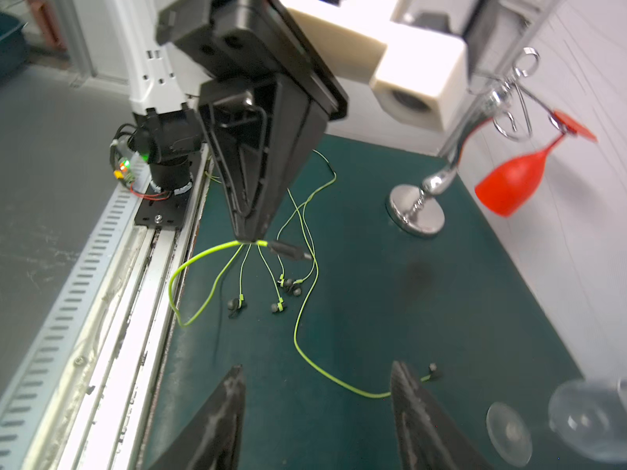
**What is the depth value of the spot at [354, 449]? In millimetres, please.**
341

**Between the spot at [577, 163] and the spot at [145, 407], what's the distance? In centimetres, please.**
82.4

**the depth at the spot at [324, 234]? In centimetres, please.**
55.6

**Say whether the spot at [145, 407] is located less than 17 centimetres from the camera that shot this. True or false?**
false

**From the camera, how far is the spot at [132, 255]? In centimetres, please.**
40.2

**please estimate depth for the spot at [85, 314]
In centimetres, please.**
33.9

